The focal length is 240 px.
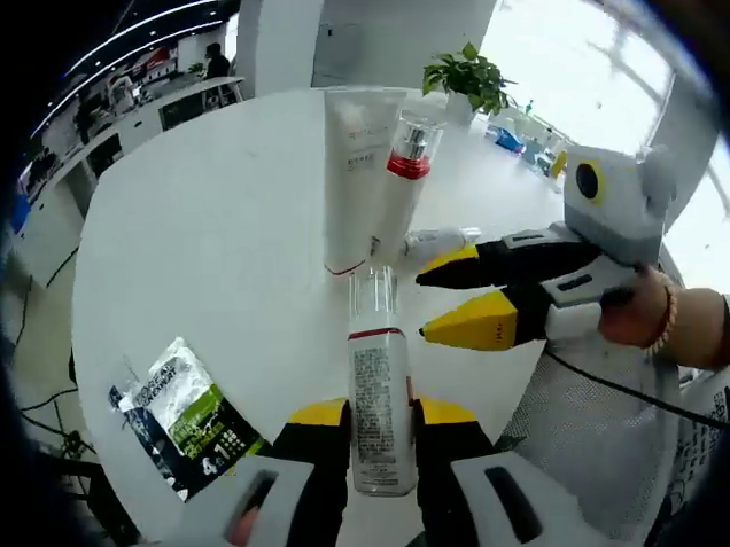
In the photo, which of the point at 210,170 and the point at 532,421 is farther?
the point at 210,170

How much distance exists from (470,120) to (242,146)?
2.918 ft

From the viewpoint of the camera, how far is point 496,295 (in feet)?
0.353

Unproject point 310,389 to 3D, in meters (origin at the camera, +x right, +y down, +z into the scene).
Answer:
(-0.047, 0.097, 0.186)

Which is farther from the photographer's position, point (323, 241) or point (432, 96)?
point (432, 96)

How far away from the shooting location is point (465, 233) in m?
0.292

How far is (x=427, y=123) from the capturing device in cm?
16.0

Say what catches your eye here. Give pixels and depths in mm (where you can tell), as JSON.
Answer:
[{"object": "small bottle", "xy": [377, 383], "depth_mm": 99}, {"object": "white tube", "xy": [351, 171], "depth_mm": 141}, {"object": "green-and-black sachet", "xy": [181, 417]}, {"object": "round white table", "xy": [204, 251], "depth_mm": 254}, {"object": "potted plant", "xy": [463, 79]}, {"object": "upright pump bottle", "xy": [400, 194], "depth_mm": 194}]

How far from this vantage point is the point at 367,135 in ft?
0.426

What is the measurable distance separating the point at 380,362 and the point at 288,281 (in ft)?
0.562

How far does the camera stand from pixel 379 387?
0.323 feet

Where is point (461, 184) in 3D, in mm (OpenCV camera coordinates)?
(193, -184, 439)

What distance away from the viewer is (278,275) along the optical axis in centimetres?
24.9

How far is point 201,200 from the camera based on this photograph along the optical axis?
310 millimetres

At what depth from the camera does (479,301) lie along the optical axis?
110 mm

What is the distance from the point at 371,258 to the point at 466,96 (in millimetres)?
943

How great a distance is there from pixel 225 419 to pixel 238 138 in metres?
0.571
